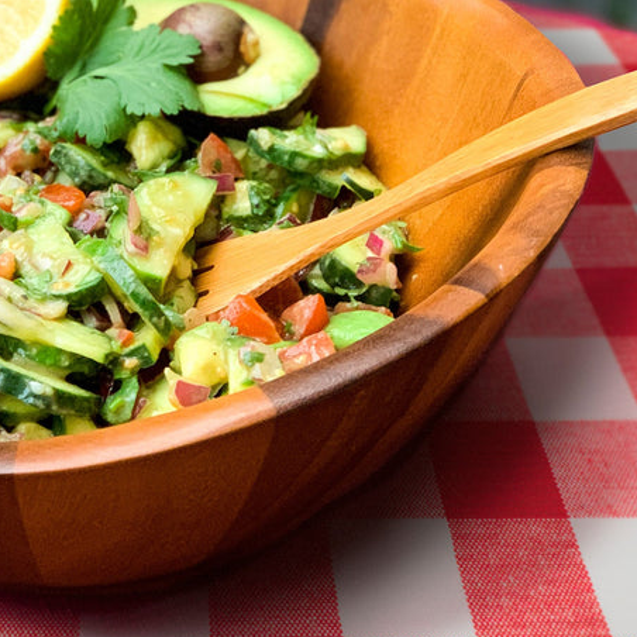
the herb garnish at pixel (114, 68) width across: 52 mm
the avocado half at pixel (258, 78) distance to camera: 591 mm
nearer to lens (the herb garnish at pixel (114, 68) / the cucumber slice at pixel (28, 382)): The cucumber slice
